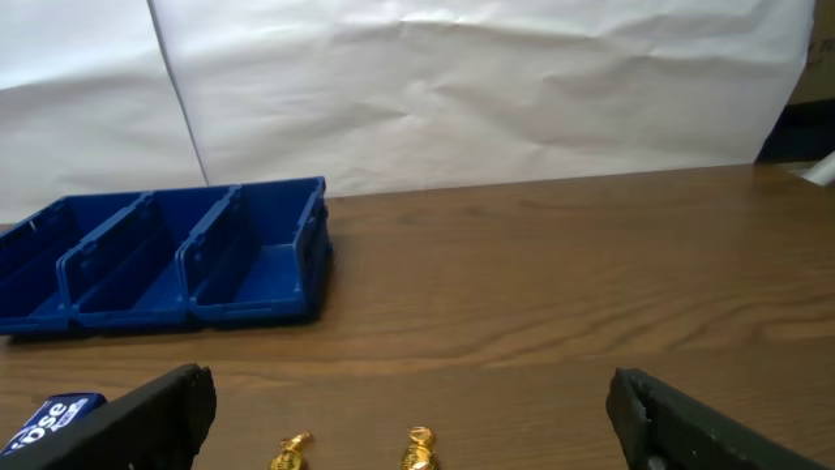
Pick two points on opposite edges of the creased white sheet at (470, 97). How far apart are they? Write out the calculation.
Real size ~ 79.5 cm
Opposite edges: (184, 97), (787, 97)
Apparent size = 787 - 184 = 603 px
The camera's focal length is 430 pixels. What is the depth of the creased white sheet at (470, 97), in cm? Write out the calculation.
Depth = focal length * real size / apparent size = 430 * 79.5 / 603 = 56.7 cm
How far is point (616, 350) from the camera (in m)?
0.33
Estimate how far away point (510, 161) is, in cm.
60.3
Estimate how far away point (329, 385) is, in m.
0.32
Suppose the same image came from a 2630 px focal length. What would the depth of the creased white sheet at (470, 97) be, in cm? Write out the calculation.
Depth = focal length * real size / apparent size = 2630 * 79.5 / 603 = 346.7 cm
